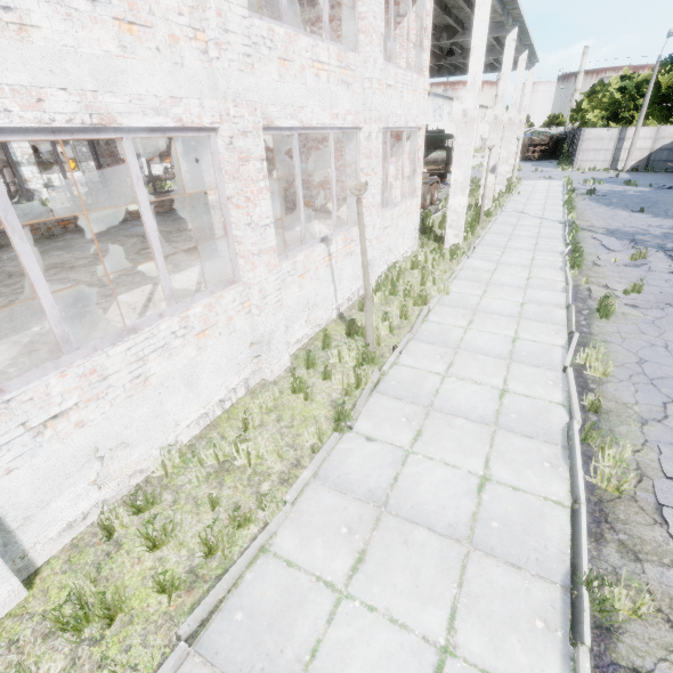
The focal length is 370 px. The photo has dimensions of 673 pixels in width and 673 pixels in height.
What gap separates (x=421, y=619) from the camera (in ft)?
11.2

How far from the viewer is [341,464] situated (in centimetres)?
498

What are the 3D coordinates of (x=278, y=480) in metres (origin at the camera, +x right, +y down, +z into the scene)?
(-0.74, 1.87, 4.84)

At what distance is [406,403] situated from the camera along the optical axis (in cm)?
605

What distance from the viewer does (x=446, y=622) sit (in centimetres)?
339

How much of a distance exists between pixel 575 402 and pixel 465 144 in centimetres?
973

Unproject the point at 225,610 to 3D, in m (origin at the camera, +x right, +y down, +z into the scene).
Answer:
(-1.05, 2.60, 3.59)

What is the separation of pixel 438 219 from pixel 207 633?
18.1 meters

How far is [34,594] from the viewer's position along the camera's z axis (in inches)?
150

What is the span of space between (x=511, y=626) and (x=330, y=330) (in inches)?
236

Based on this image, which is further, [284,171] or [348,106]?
[284,171]

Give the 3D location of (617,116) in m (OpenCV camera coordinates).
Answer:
(26.09, -20.39, 32.42)

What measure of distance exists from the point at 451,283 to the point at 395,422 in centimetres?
531

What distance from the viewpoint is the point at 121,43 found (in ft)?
11.8

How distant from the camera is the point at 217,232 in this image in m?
5.73

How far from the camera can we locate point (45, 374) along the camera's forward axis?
3792mm

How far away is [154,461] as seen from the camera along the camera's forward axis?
5.08 metres

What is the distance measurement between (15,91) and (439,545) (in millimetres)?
5767

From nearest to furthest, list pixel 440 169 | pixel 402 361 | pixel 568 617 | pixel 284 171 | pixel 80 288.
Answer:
pixel 568 617, pixel 402 361, pixel 80 288, pixel 284 171, pixel 440 169

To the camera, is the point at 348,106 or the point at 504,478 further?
the point at 348,106

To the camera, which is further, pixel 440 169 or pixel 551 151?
pixel 551 151

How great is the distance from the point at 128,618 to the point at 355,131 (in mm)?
9064

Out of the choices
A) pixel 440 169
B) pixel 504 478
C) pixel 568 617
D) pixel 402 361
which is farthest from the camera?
pixel 440 169
